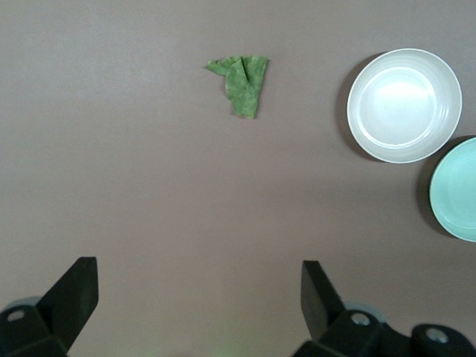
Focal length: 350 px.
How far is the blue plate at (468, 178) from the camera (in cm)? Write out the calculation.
Physical span ~ 18.4 cm
Edges: (467, 140), (467, 240)
Span in the image = 240 - 140 = 100 px
Distance = focal length * physical span / span in the image = 350 * 18.4 / 100 = 64.4 cm
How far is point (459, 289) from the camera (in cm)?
66.7
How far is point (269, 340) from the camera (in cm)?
68.7
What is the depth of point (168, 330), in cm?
68.7
